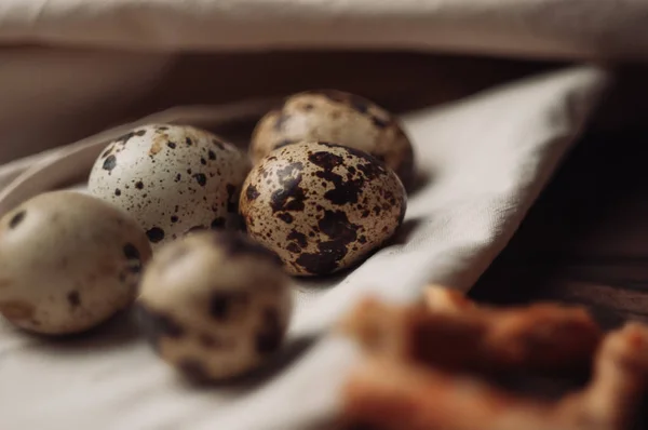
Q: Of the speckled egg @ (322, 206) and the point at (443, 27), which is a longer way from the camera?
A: point at (443, 27)
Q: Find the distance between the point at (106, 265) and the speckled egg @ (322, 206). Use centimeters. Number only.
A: 4
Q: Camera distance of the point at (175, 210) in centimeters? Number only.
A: 24
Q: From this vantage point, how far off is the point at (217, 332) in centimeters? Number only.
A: 19
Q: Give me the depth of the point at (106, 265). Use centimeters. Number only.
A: 21
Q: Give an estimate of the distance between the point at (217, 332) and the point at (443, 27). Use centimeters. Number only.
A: 13
